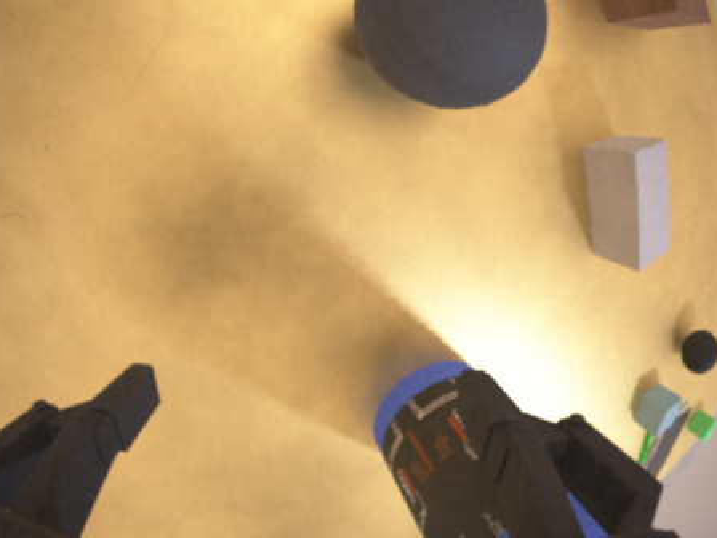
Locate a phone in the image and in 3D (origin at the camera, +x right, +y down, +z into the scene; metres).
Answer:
(666,442), at (0.379, 0.210, 0.340)

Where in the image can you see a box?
(628, 199)

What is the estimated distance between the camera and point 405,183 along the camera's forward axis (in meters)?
0.160

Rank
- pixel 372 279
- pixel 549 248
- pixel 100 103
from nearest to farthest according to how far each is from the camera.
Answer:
pixel 100 103
pixel 372 279
pixel 549 248

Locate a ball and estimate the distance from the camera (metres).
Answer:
(452, 29), 0.088 metres

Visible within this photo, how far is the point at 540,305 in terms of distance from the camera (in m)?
0.204

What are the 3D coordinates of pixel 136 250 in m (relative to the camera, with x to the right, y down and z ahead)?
(-0.087, -0.007, 0.137)

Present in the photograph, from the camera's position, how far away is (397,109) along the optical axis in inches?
5.91

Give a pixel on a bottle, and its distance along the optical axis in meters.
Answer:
(447, 473), 0.133 meters

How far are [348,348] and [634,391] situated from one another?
11.03 inches

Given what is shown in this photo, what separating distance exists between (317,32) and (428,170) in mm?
73

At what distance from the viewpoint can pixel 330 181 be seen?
0.497 feet

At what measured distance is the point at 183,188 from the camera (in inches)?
5.34

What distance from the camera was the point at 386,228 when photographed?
0.164 metres

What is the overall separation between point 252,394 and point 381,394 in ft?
0.211

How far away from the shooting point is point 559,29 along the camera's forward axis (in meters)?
0.159

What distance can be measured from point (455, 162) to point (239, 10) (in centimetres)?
11.0

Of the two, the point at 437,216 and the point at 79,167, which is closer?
the point at 79,167

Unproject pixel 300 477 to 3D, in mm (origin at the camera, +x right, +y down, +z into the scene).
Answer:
(-31, 115, 193)

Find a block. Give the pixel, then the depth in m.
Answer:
[701, 425], 0.358 m

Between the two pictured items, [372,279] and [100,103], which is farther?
[372,279]

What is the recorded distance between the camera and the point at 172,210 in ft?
0.448
